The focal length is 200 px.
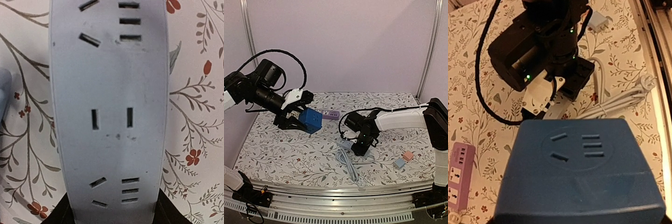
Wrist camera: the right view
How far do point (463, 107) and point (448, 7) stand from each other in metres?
0.536

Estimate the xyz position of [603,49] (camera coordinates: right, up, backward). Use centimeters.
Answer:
(10.0, 14.5, -45.1)

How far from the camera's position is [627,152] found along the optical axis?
0.267 ft

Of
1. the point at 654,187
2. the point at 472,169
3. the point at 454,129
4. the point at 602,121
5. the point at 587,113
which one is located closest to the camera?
the point at 654,187

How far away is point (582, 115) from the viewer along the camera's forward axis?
1.355 feet

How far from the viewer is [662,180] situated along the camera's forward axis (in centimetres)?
32.9

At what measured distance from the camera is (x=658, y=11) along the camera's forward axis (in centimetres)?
44.5

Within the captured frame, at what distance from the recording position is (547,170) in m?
0.075

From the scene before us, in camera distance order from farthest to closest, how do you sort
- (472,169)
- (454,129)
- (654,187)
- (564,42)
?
(454,129) → (472,169) → (564,42) → (654,187)

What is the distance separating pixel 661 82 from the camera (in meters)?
0.392

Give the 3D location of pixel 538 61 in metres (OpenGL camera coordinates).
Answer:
(-0.026, 0.060, -0.237)

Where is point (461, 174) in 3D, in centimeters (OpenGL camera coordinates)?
(-22.6, -14.1, -41.8)

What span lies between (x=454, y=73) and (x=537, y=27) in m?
0.467

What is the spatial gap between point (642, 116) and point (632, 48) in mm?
165

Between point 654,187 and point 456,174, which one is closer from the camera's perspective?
point 654,187

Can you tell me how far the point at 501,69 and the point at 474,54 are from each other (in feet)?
1.334

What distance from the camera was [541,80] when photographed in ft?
1.041

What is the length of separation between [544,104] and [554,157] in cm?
24.2

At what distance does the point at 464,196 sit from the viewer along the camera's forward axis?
1.366 feet

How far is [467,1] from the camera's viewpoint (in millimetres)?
761

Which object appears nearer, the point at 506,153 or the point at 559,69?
the point at 559,69

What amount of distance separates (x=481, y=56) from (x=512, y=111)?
0.723 ft

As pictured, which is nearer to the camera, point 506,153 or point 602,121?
point 602,121
